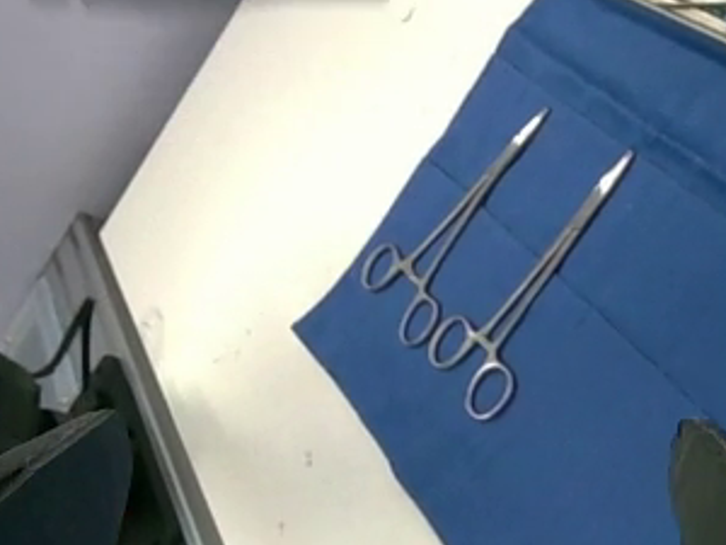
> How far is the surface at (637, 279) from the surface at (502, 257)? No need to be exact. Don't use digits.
Three inches.
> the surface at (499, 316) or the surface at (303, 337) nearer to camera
The surface at (499, 316).
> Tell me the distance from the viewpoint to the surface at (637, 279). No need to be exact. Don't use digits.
Sixteen inches.
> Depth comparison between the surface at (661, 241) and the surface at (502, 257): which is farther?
The surface at (502, 257).
